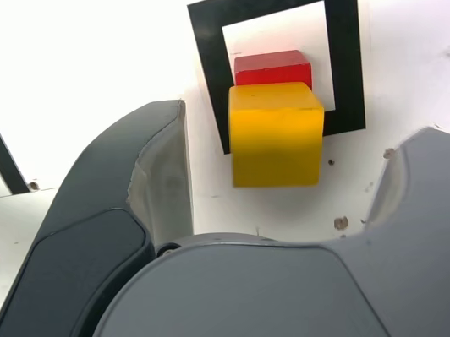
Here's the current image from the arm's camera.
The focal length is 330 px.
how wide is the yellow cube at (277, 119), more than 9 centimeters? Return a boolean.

False

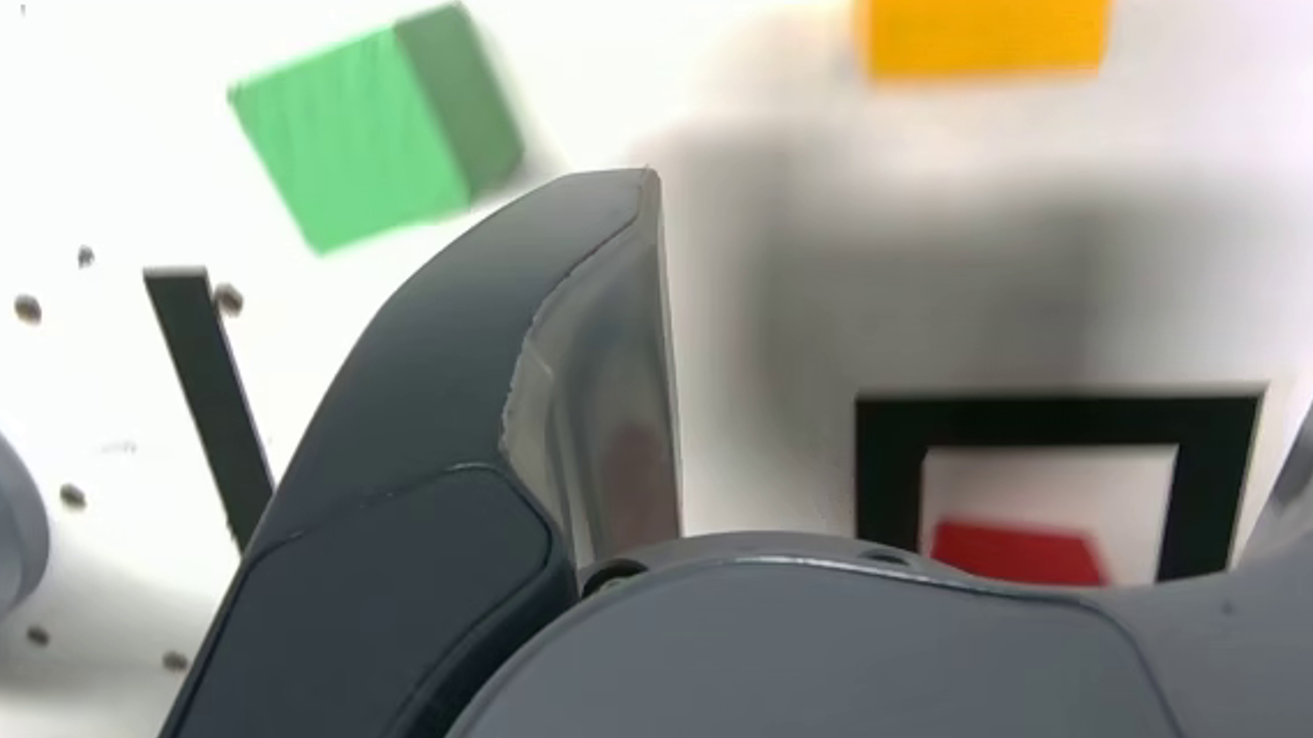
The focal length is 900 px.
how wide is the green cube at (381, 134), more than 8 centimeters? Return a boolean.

False

